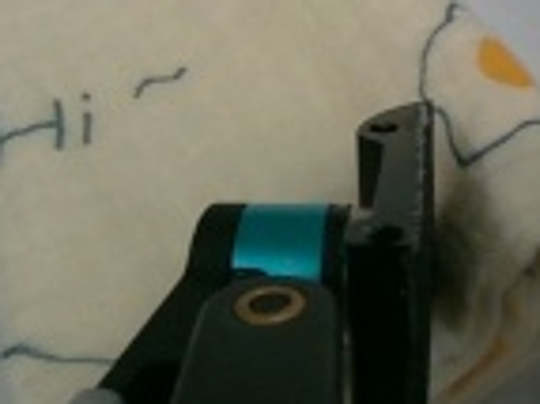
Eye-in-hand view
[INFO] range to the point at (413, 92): 9.9 cm
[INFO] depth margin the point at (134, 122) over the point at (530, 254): 3.0 cm
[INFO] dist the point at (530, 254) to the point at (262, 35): 4.9 cm
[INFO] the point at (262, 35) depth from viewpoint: 11.3 cm
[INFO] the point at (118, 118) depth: 11.6 cm
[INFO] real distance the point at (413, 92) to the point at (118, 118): 4.1 cm
